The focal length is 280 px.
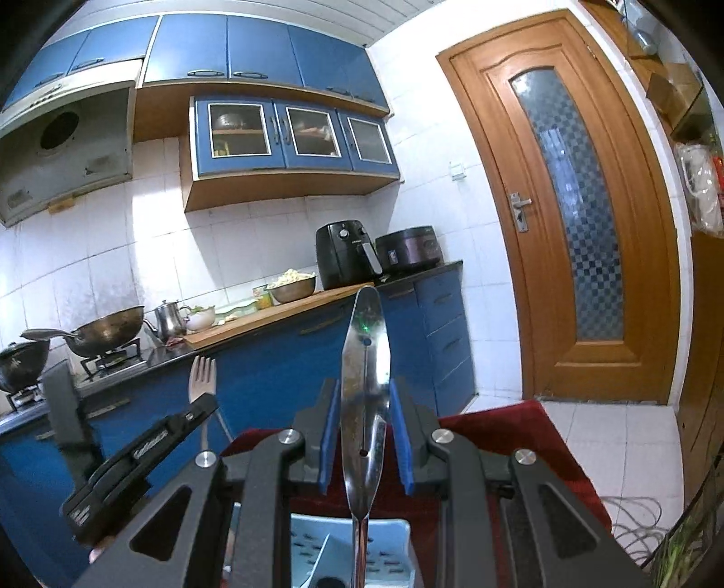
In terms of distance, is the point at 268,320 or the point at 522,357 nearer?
the point at 268,320

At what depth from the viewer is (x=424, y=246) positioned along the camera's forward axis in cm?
127.5

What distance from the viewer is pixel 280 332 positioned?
0.729m

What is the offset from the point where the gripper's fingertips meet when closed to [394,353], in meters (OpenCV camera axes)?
(0.117, 0.113, 0.898)

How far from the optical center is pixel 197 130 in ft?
2.334

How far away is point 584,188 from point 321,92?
1257 millimetres

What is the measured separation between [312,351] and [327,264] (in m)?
0.500

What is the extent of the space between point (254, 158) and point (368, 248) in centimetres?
58.6

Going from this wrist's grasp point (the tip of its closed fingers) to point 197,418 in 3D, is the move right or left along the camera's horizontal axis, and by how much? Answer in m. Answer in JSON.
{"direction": "left", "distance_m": 0.136}

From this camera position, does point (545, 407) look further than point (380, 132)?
No

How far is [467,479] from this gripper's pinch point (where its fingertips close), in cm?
7.4

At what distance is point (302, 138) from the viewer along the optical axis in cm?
101.2

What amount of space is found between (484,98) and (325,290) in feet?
4.041

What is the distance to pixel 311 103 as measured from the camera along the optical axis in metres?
1.034

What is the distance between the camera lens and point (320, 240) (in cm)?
118.6

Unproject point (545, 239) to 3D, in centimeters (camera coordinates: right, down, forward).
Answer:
(81.0, -33.0, 100.4)

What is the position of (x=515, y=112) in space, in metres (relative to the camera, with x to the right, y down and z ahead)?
(0.696, -0.921, 0.872)

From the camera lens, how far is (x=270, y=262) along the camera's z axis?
4.054 feet

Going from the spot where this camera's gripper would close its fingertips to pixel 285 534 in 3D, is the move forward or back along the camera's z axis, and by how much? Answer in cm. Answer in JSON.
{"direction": "back", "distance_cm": 8.1}

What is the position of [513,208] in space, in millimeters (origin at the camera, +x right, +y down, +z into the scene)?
(683, -480, 1062)

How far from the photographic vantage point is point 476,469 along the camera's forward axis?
64 millimetres

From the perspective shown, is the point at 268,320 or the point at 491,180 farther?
the point at 491,180

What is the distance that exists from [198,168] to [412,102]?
118.0 cm

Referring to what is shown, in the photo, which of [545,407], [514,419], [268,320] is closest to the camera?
[514,419]

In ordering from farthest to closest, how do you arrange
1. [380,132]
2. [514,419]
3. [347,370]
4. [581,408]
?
[380,132]
[581,408]
[514,419]
[347,370]

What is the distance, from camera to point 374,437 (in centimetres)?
11.1

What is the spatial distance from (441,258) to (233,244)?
1020 mm
